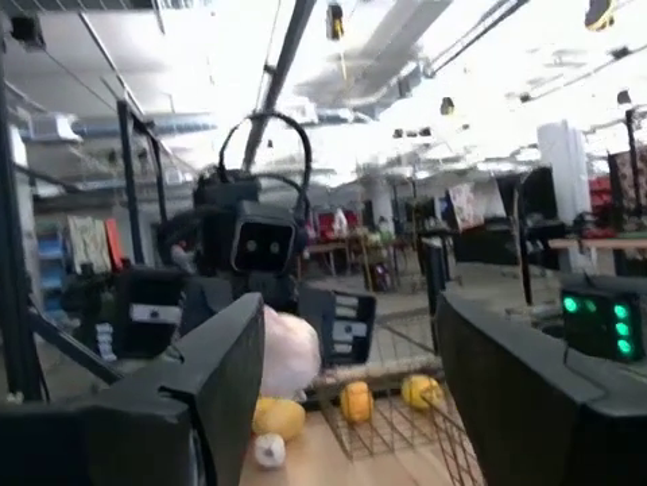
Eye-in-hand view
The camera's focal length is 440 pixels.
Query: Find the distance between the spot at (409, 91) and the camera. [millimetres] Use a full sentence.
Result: The camera is separated from the spot at (409, 91) by 5730 mm.
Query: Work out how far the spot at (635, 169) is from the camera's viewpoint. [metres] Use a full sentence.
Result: The camera is separated from the spot at (635, 169) by 4.060 m.
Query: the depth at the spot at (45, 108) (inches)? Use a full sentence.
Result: From where the picture was taken, the spot at (45, 108) is about 193.1 in away.
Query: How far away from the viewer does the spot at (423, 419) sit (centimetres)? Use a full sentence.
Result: The spot at (423, 419) appears at a camera distance of 67.3 cm.
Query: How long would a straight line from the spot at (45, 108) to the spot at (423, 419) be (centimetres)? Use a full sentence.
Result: As the crow flies, the spot at (45, 108) to the spot at (423, 419) is 572.1 cm.
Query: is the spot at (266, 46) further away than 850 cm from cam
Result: no
